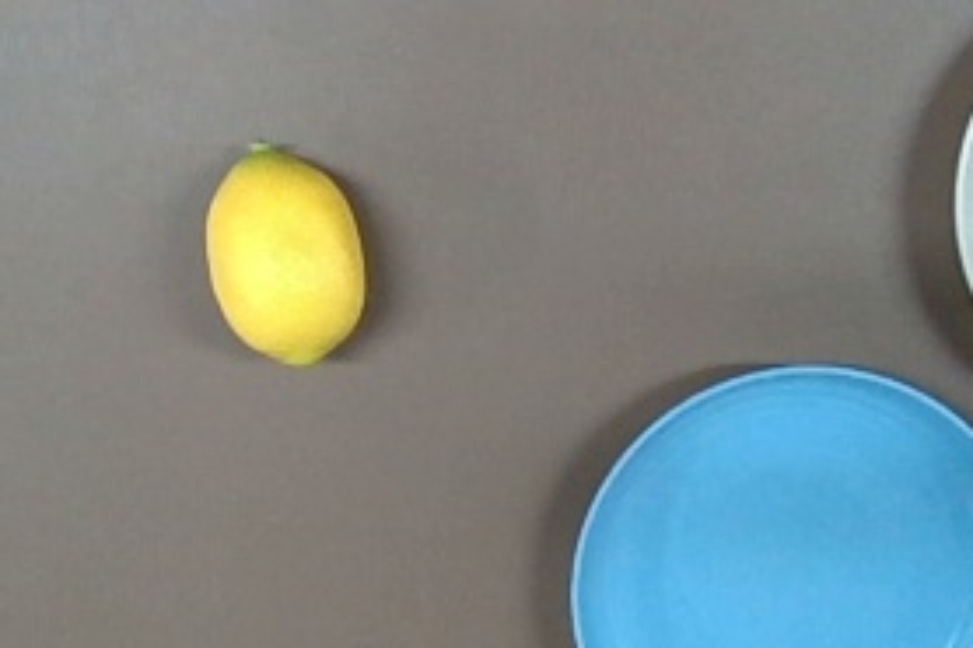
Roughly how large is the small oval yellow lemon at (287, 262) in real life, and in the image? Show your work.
True size ~ 8.5 cm
Edges: (287, 152), (287, 362)
Size in the image = 362 - 152 = 210 px
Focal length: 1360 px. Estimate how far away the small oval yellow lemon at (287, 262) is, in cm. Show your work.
Depth = focal length * true size / size in the image = 1360 * 8.5 / 210 = 55.0 cm
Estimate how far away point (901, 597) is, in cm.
59.3
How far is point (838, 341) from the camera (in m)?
0.589
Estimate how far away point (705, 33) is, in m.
0.576
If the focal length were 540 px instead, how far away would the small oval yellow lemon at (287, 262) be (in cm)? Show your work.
Depth = focal length * true size / size in the image = 540 * 8.5 / 210 = 21.9 cm
